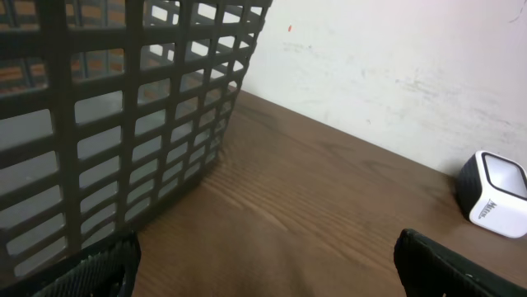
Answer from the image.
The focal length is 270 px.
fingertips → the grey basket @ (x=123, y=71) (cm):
11.2
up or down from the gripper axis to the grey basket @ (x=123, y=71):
up
